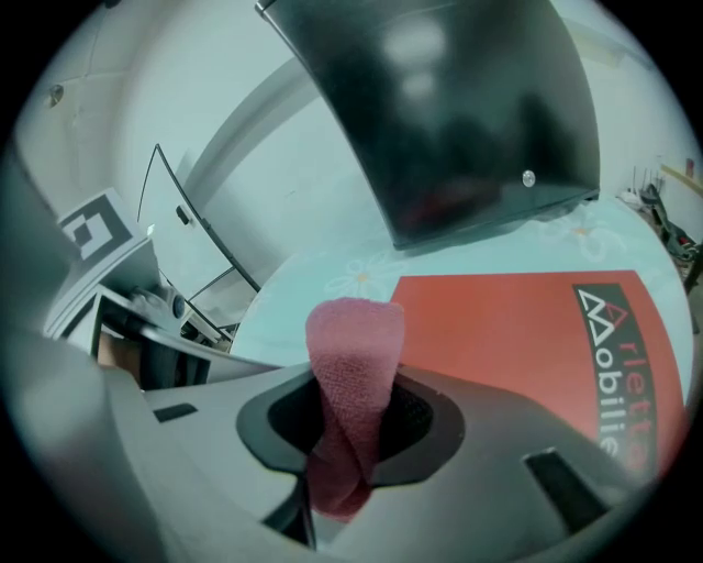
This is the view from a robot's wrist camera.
In this image, is the pink cloth seen at 355,363 over 100 millimetres away from the camera?

No.

For this image, determine the depth of the spot at pixel 336,326.

72 millimetres.

Camera distance of the spot at pixel 259,168?

719 millimetres.

Please determine how far apart the spot at pixel 285,255 and the pink cloth seen at 355,363 are.

1082 millimetres.

Quick one: depth of the spot at pixel 366,363?

68 millimetres.

Please tell me the depth of the spot at pixel 386,230 as seen from the camera.

382 millimetres.

